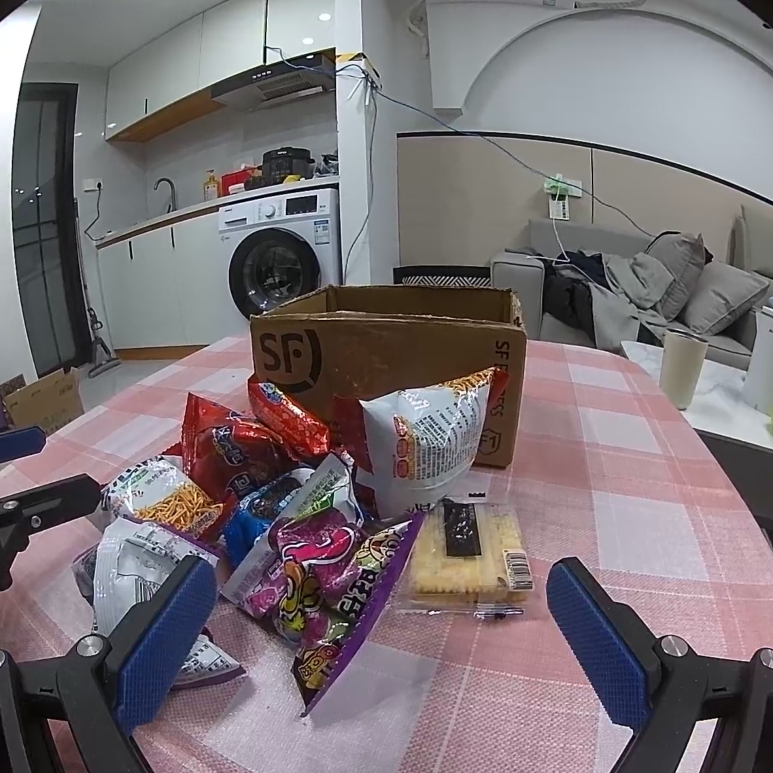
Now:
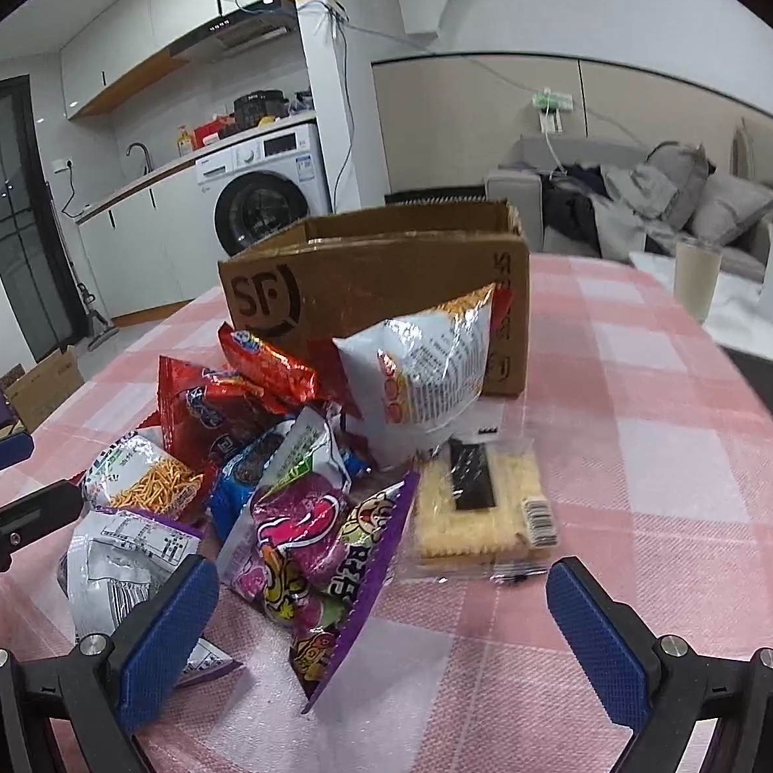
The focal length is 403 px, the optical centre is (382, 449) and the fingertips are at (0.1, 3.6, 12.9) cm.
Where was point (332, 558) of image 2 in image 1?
[346, 577]
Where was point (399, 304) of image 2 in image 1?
[410, 377]
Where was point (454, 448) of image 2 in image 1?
[447, 506]
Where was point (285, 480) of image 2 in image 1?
[307, 513]
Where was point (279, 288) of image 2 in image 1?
[304, 349]
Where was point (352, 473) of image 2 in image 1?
[363, 515]
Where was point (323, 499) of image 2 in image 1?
[341, 529]
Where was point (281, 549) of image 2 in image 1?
[305, 564]
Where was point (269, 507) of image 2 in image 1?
[291, 533]
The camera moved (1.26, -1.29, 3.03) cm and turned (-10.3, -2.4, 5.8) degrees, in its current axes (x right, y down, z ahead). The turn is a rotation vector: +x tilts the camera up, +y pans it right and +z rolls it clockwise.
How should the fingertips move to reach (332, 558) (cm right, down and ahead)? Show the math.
Match in image 1: (346, 577)
Lens distortion: small
Without the rotation = (346, 577) rotated by (10.3, 2.4, -5.8) degrees = (373, 503)
Parallax in y = 503 - 558 = -55 px
Pixels from centre = 503 - 449 = 54 px
Depth = (focal length * move down - pixels from centre * move ahead) / parallax = (403 * (-1.29) - 54 * 3.03) / (-55) = (-519.87 - 163.62) / (-55) = -683.49 / (-55) = 12.4 cm
Right of the camera: about -1.6 cm
Down from the camera: about 3.5 cm
From the fingertips = (right, down, depth) - fingertips = (-1.6, 3.5, 12.4) - (0.1, 3.6, 12.9) = (-1.7, -0.1, -0.5) cm
Between the fingers? yes
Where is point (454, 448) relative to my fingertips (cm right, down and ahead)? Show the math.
Match in image 1: (447, 506)
Lens distortion: small
Without the rotation = (447, 506) rotated by (10.3, 2.4, -5.8) degrees = (466, 426)
Parallax in y = 426 - 448 = -22 px
Pixels from centre = 426 - 449 = -23 px
Depth = (focal length * move down - pixels from centre * move ahead) / parallax = (403 * (-1.29) - (-23) * 3.03) / (-22) = (-519.87 - (-69.69)) / (-22) = -450.18 / (-22) = 20.5 cm
Right of the camera = (x - centre x) * depth / focal length = (454 - 382) * 20.5 / 403 = 3.7 cm
Down from the camera = (y - centre y) * depth / focal length = (448 - 449) * 20.5 / 403 = -0.1 cm
From the fingertips = (right, down, depth) - fingertips = (3.7, -0.1, 20.5) - (0.1, 3.6, 12.9) = (3.6, -3.7, 7.6) cm
Between the fingers? no
